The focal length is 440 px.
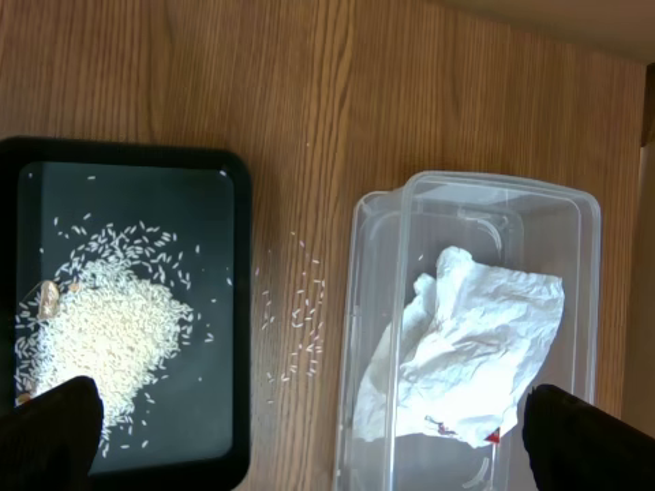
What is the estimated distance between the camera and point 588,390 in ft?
1.255

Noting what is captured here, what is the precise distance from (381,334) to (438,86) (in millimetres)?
258

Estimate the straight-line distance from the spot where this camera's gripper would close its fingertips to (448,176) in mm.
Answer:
273

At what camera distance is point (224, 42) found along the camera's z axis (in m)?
0.388

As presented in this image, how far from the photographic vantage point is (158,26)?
37.0 centimetres

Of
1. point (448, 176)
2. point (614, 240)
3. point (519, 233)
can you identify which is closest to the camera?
point (448, 176)

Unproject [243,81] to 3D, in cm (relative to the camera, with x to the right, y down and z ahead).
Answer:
(-7.5, -14.6, 39.2)

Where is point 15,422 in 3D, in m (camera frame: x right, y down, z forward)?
(-0.050, 0.029, 0.069)

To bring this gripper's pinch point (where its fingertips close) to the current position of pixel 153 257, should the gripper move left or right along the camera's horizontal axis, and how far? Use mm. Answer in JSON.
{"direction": "left", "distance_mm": 141}

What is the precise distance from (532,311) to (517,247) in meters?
0.091

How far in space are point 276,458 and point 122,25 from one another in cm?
39.7

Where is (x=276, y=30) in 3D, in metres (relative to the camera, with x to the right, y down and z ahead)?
(-0.047, -0.196, 0.403)

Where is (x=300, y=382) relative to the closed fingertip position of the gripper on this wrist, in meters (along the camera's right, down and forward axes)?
(-0.021, 0.091, 0.310)

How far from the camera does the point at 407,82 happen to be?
0.444 metres

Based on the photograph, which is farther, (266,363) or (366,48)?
(366,48)

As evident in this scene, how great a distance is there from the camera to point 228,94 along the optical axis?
0.388 metres

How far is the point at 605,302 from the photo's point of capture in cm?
52.3

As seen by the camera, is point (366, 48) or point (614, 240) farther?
point (614, 240)

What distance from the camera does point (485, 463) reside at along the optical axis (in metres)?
0.462

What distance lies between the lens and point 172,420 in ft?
1.200

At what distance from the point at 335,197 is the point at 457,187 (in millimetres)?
114

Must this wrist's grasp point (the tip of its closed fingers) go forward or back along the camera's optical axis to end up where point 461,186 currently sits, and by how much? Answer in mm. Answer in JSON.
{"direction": "forward", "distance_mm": 264}

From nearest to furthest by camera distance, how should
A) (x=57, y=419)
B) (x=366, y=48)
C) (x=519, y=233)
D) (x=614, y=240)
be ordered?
1. (x=57, y=419)
2. (x=366, y=48)
3. (x=519, y=233)
4. (x=614, y=240)

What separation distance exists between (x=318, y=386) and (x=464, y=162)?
0.269 meters

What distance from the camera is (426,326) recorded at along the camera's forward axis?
1.389 feet

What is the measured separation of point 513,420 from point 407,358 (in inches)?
4.97

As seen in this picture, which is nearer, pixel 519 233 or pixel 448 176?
pixel 448 176
